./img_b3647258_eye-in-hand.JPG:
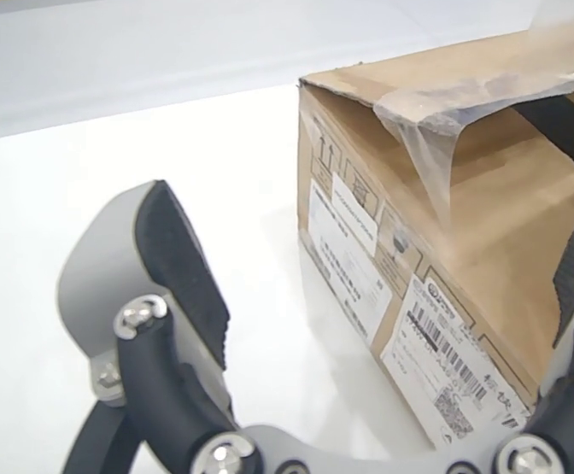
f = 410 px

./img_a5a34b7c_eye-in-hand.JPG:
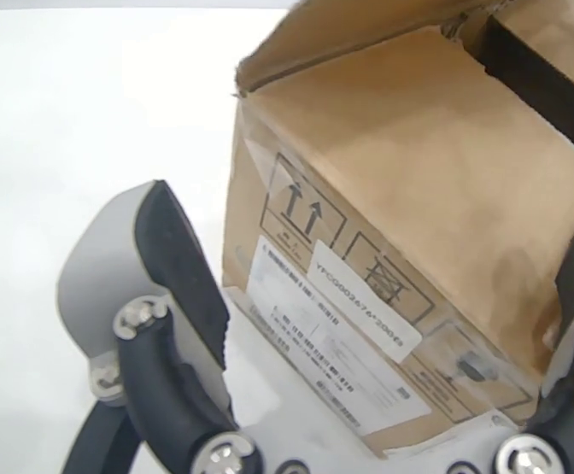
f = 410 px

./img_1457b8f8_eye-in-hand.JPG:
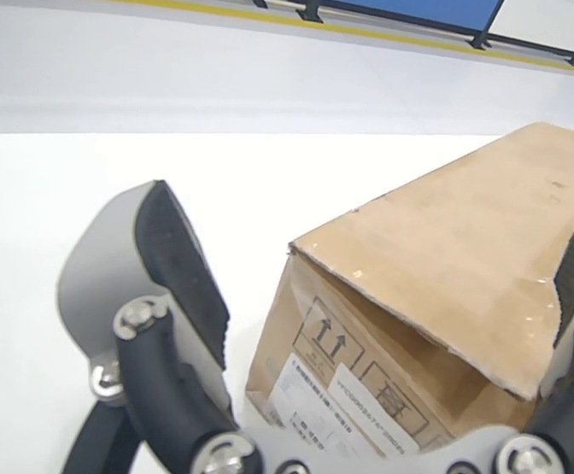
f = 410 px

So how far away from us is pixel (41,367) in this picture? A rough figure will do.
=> 0.30 meters
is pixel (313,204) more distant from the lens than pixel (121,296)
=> yes
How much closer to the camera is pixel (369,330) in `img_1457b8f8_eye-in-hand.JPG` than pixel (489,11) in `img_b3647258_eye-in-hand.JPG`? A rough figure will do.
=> 1.80 meters
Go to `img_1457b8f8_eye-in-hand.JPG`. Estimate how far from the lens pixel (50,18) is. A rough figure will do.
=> 1.76 meters
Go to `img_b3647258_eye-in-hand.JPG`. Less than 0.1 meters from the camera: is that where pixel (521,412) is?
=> no
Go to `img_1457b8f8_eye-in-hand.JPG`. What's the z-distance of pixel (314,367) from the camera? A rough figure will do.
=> 0.22 meters
